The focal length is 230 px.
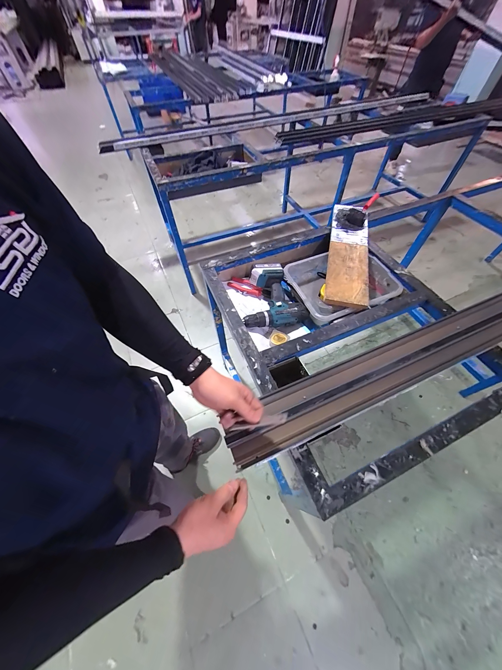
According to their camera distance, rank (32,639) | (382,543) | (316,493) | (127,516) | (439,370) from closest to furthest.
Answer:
(32,639) < (127,516) < (316,493) < (439,370) < (382,543)

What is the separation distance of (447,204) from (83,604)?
171.6 cm

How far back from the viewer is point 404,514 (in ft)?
3.634

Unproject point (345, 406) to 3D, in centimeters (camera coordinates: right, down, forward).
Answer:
(21.3, 16.1, 52.5)

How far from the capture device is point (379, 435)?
4.258 feet

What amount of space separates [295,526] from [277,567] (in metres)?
0.167

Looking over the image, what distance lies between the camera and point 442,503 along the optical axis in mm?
1135

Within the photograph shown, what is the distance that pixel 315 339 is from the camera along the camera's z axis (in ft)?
2.179

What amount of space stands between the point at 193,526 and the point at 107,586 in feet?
0.389

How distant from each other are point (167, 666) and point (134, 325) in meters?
1.340

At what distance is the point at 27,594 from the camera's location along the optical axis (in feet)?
0.895

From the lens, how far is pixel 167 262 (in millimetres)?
2217

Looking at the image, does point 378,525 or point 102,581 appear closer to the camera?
point 102,581

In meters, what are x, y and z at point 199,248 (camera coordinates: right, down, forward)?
(-0.499, -0.836, 2.254)

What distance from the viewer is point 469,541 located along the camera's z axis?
3.474 feet

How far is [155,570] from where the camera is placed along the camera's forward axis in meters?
0.324

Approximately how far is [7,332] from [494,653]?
1772 mm

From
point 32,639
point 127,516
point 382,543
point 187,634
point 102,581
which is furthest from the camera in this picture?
point 382,543

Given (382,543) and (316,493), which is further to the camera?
(382,543)

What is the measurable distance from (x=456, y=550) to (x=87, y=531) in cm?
151.2

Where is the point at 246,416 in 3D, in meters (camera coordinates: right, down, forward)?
(-0.007, 0.138, 0.397)

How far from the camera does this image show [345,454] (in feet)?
4.073

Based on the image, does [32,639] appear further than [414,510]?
No
